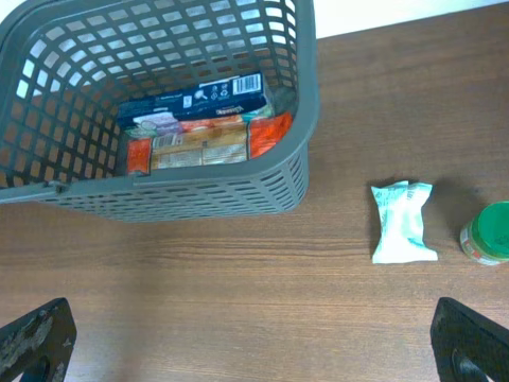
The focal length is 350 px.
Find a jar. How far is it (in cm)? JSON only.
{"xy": [503, 235], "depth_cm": 39.9}
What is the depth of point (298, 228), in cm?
55.2
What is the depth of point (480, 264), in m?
0.466
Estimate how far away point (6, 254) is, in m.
0.702
